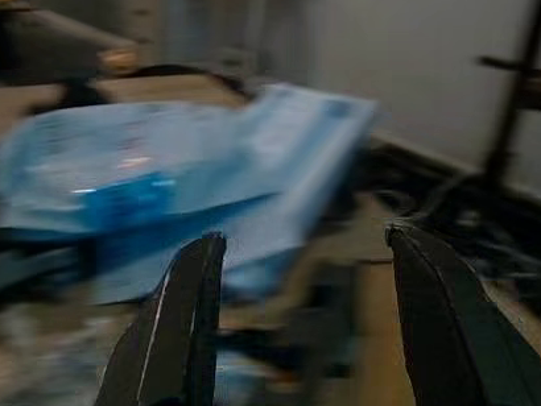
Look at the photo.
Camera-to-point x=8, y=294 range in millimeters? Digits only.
355
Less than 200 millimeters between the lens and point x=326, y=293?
no
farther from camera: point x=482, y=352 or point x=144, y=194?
point x=144, y=194
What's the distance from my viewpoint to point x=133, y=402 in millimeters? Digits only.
68
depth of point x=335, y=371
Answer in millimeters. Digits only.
297
